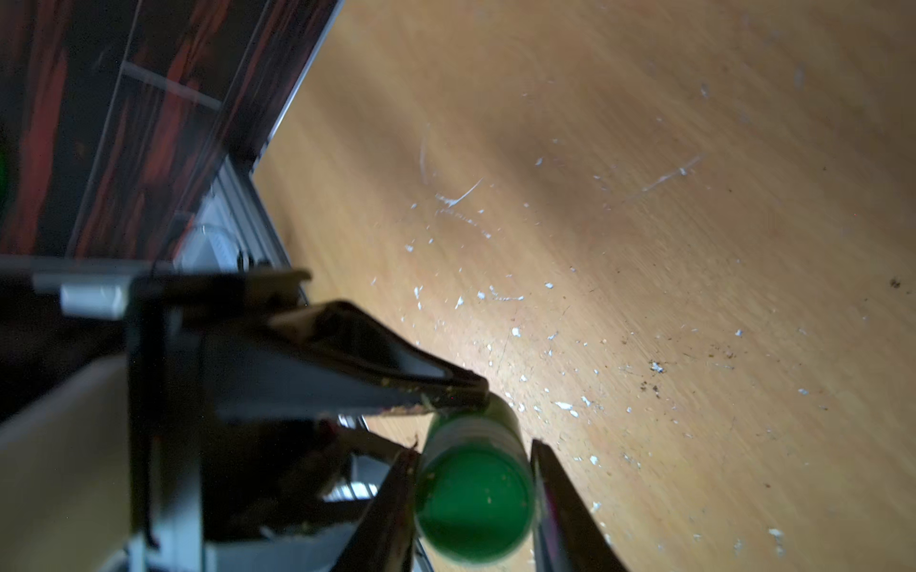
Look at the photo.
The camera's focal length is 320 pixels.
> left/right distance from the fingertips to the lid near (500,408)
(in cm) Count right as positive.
1.1
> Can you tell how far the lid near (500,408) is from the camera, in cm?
10.0
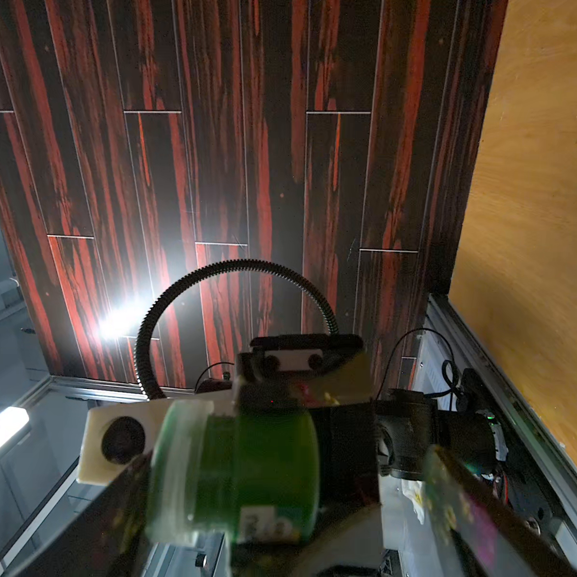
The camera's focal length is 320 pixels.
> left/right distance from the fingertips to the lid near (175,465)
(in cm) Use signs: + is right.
-2.6
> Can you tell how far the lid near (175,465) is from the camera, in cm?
7.7
